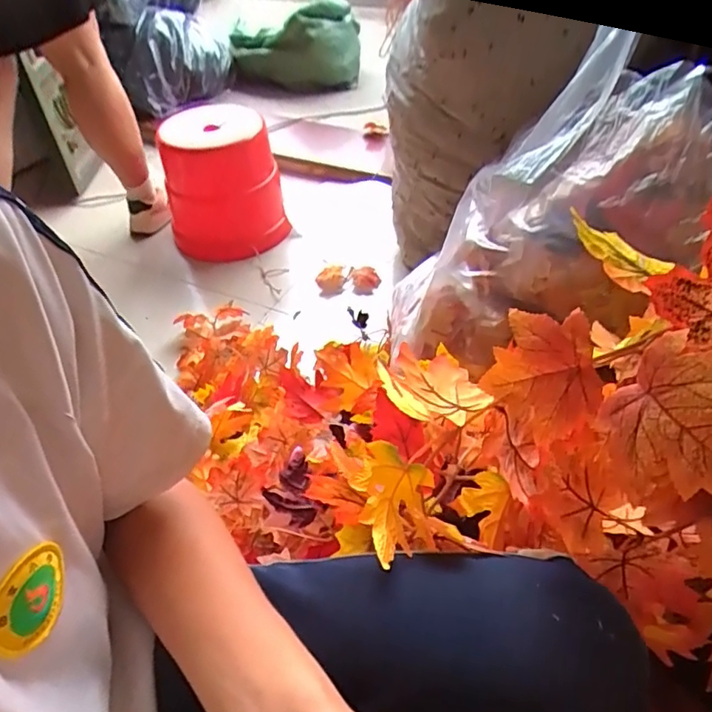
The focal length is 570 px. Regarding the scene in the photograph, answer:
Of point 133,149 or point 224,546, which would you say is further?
point 133,149

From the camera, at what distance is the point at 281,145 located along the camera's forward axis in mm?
2717

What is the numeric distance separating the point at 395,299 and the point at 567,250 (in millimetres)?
593

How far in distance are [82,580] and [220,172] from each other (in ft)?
4.306

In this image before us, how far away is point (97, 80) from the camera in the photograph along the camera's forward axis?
1.347 metres

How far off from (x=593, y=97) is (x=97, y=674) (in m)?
0.777

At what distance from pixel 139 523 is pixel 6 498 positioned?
0.443ft

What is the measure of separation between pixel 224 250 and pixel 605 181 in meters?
1.118

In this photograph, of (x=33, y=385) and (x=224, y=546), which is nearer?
(x=33, y=385)

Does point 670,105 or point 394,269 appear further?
point 394,269

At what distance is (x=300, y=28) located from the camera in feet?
8.118

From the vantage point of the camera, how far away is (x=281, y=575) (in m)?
0.392

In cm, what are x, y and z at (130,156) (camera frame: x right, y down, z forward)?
(-59.4, -52.4, 148.8)

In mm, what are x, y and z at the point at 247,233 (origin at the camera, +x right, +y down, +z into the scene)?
(-291, -331, 1522)

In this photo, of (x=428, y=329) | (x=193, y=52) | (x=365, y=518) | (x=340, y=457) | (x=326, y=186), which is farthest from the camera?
(x=193, y=52)

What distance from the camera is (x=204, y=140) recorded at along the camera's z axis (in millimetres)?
1488

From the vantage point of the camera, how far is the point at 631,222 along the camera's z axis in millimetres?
637

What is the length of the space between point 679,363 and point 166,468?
305 millimetres

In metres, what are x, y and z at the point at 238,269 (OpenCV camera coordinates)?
(-0.322, -0.237, 1.555)

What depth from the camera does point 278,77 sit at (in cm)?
265.1

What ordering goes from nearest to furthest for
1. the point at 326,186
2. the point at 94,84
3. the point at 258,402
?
the point at 258,402 → the point at 94,84 → the point at 326,186

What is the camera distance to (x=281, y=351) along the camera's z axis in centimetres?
112.7

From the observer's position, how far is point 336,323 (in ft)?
4.368
